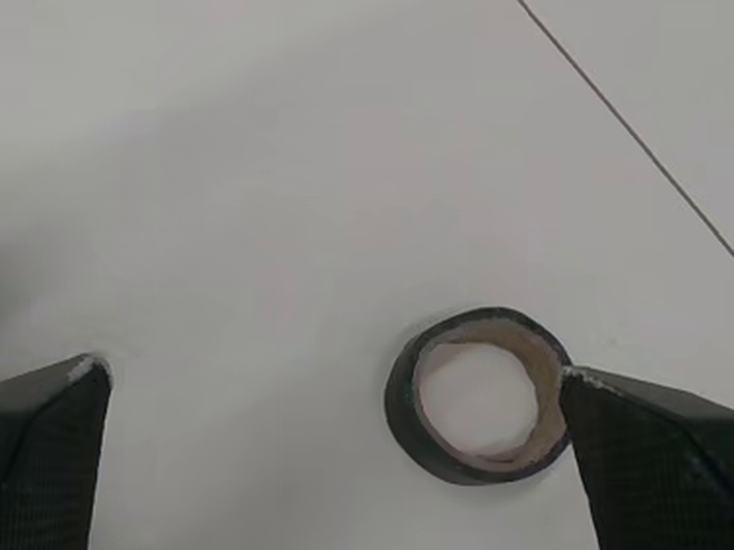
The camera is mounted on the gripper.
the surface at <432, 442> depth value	17 centimetres
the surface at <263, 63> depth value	20 centimetres
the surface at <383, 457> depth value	17 centimetres
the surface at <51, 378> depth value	8 centimetres
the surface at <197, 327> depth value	17 centimetres
